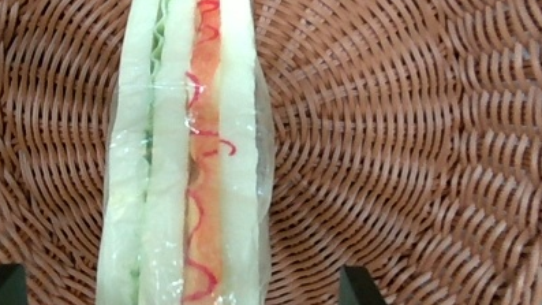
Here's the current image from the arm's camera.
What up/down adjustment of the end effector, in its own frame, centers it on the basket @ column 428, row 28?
0.073m up
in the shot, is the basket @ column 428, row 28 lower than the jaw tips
nope
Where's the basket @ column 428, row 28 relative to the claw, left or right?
right
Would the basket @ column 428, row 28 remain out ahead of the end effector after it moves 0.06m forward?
yep
